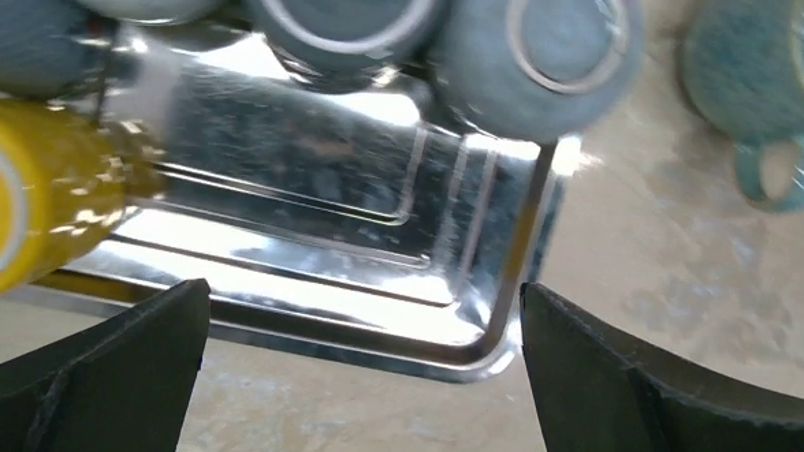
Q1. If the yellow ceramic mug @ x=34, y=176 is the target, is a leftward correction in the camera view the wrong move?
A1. no

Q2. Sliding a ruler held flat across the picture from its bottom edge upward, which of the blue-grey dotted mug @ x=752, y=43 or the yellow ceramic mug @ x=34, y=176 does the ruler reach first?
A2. the yellow ceramic mug

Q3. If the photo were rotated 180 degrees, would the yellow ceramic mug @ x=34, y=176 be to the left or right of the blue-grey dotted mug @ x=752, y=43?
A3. right

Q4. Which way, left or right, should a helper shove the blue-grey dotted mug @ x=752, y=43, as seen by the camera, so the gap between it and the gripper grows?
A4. right

